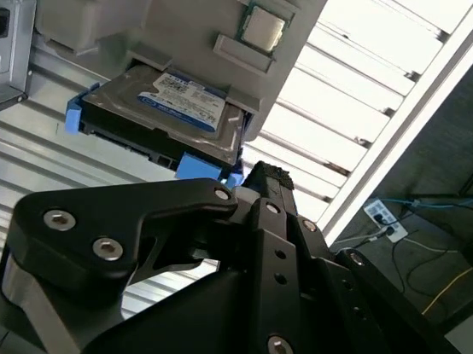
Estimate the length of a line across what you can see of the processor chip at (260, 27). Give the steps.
Actual size ≈ 3.5 cm
Edge pixels: (245, 20), (280, 38)
Apparent size = sqrt((280 - 245)^2 + (38 - 20)^2) = 39 px
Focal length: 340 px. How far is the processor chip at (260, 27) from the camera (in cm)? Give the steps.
Distance = focal length * actual size / apparent size = 340 * 3.5 / 39 = 30.5 cm
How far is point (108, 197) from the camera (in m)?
0.087
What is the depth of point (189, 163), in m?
0.215
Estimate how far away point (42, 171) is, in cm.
40.7
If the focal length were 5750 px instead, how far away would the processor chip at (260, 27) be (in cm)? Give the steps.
Distance = focal length * actual size / apparent size = 5750 * 3.5 / 39 = 516.0 cm
